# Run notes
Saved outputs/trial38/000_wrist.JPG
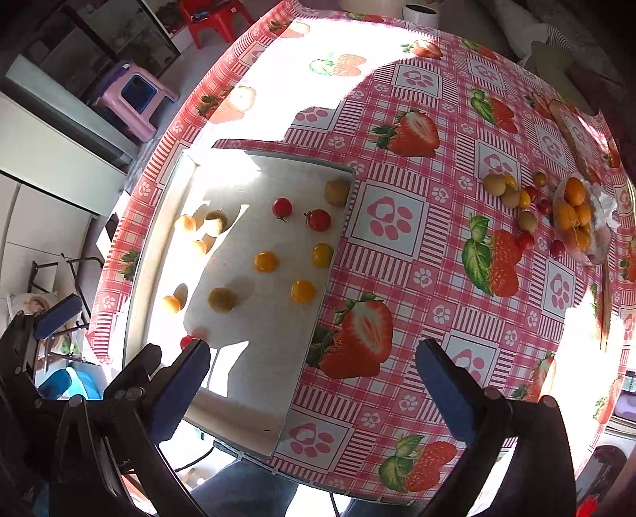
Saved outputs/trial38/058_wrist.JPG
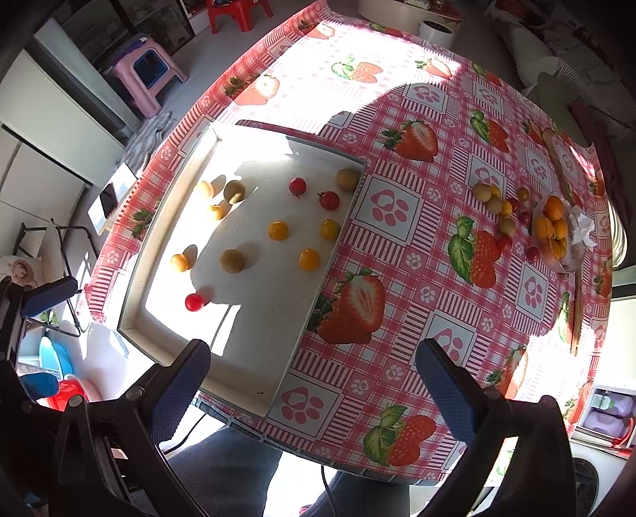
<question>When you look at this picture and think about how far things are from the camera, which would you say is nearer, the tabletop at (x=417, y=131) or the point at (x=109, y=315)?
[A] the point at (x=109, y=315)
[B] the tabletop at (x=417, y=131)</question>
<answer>[A]</answer>
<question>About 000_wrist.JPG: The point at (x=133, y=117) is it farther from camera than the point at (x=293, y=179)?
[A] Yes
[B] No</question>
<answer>[A]</answer>
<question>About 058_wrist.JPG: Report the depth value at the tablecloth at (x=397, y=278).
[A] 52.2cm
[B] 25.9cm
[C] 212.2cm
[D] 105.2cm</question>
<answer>[B]</answer>
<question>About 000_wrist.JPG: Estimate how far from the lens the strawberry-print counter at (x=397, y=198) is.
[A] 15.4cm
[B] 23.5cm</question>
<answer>[B]</answer>
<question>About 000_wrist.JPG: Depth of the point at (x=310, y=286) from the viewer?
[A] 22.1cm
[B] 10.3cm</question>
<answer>[A]</answer>
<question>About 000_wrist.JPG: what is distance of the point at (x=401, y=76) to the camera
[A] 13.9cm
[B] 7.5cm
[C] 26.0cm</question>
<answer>[C]</answer>
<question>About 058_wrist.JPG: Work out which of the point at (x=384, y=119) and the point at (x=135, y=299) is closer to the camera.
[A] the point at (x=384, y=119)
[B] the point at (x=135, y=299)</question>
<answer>[B]</answer>
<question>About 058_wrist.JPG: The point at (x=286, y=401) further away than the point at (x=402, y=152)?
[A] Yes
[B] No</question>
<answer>[B]</answer>
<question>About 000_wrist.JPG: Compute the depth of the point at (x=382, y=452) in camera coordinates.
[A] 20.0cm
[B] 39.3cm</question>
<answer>[A]</answer>
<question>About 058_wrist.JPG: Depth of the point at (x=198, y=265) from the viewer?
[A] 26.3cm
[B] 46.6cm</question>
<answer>[A]</answer>
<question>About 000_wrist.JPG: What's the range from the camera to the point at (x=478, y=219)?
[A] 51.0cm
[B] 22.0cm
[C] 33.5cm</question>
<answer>[B]</answer>
